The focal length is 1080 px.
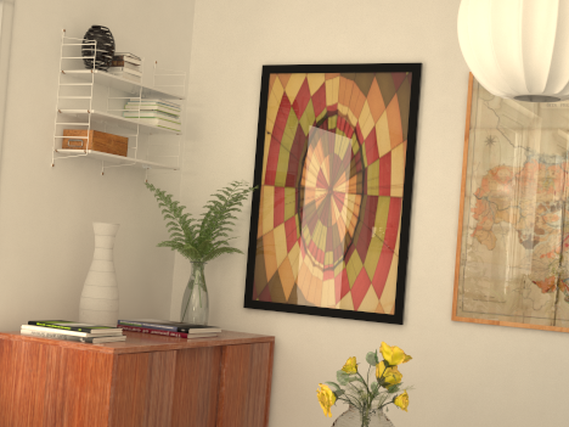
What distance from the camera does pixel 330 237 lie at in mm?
4823

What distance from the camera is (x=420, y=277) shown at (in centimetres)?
465

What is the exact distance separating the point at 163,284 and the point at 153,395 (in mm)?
1152

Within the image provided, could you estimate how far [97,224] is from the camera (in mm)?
4302

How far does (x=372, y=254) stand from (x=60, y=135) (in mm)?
1437

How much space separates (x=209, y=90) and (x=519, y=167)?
155 centimetres

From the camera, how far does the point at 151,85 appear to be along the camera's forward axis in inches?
194

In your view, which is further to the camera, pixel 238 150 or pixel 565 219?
pixel 238 150

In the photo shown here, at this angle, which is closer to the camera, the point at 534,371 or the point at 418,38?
the point at 534,371

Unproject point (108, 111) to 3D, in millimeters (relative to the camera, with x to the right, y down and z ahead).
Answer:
(-763, -443, 4655)

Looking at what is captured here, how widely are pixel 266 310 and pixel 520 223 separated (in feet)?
4.05

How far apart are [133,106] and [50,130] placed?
0.52 metres

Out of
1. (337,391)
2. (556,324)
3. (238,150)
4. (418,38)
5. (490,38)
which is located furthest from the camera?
(238,150)

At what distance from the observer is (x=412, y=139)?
15.4 ft

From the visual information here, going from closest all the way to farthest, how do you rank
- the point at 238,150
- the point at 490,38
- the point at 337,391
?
the point at 490,38, the point at 337,391, the point at 238,150

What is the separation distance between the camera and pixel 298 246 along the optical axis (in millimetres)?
4888

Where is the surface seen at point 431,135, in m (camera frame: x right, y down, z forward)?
(0.63, -0.33, 4.66)

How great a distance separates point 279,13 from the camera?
504cm

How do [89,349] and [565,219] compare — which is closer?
[89,349]

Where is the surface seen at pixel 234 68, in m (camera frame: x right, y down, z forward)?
(-0.24, -0.69, 5.12)

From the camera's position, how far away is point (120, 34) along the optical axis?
4.71 m

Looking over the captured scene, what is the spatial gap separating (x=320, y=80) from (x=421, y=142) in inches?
22.1

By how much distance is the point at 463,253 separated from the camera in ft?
14.9
